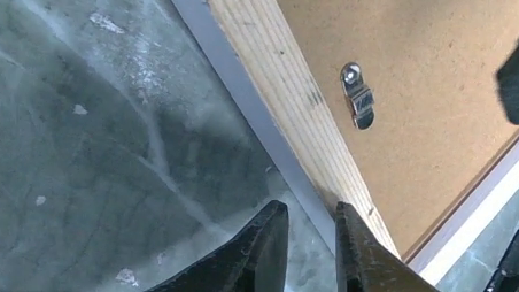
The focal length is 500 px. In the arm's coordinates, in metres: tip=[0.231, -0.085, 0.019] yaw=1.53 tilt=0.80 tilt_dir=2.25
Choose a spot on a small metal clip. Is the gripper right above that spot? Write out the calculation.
Small metal clip: at (357, 90)
Where the gripper would land: (307, 206)
Error right in the picture ≈ 0.022 m
Error up in the picture ≈ 0.032 m
Picture right, in the arm's axes = (cos(yaw), sin(yaw)) = (cos(1.53), sin(1.53)) = (0.041, 0.999)
Picture up, in the arm's axes = (-sin(yaw), cos(yaw)) = (-0.999, 0.041)
Move = error right × picture right + error up × picture up = 0.022 × (0.041, 0.999) + 0.032 × (-0.999, 0.041) = (-0.031, 0.023) m
Goal = tip + move = (0.231, -0.085) + (-0.031, 0.023) = (0.200, -0.062) m
Distance to move = √((-0.031)² + 0.023²) = 0.039 m
Lined up (within 0.02 m)? 0.039 ≥ 0.02, so no
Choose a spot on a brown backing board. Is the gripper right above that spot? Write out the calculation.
Brown backing board: at (411, 8)
Where the gripper would land: (307, 206)
Error right in the picture ≈ 0.044 m
Error up in the picture ≈ 0.055 m
Picture right, in the arm's axes = (cos(yaw), sin(yaw)) = (cos(1.53), sin(1.53)) = (0.041, 0.999)
Picture up, in the arm's axes = (-sin(yaw), cos(yaw)) = (-0.999, 0.041)
Move = error right × picture right + error up × picture up = 0.044 × (0.041, 0.999) + 0.055 × (-0.999, 0.041) = (-0.053, 0.046) m
Goal = tip + move = (0.231, -0.085) + (-0.053, 0.046) = (0.178, -0.039) m
Distance to move = √((-0.053)² + 0.046²) = 0.070 m
Lined up (within 0.02 m)? 0.070 ≥ 0.02, so no
